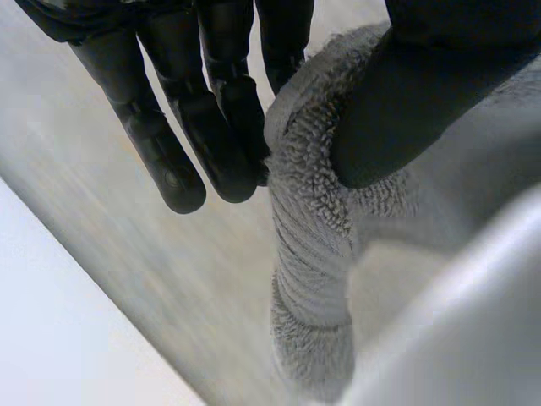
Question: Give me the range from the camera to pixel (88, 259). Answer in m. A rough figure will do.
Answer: 0.62 metres

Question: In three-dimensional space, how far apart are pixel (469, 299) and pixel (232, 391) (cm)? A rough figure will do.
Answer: 42 centimetres

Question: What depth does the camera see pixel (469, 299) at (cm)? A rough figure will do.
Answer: 46 centimetres

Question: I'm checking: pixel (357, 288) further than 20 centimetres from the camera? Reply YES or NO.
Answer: YES

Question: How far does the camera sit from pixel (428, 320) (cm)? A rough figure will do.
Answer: 51 centimetres

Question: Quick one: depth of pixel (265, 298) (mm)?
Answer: 589 millimetres

